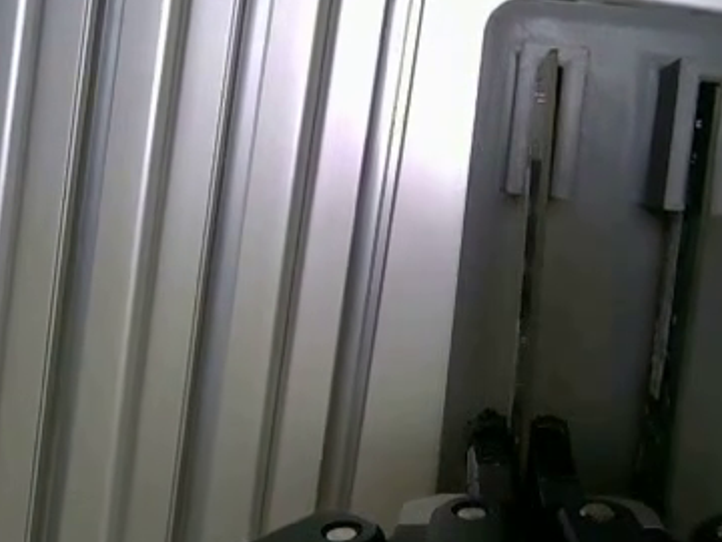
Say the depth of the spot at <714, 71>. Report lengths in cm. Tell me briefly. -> The depth of the spot at <714, 71> is 18.1 cm.
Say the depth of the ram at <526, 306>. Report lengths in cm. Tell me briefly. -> The depth of the ram at <526, 306> is 20.5 cm.
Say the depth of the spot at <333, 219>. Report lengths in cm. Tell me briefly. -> The depth of the spot at <333, 219> is 21.6 cm.
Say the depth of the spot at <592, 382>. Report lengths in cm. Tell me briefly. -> The depth of the spot at <592, 382> is 20.5 cm.
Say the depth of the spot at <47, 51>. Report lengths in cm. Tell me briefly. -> The depth of the spot at <47, 51> is 22.2 cm.
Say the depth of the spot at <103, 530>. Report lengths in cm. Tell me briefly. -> The depth of the spot at <103, 530> is 23.6 cm.
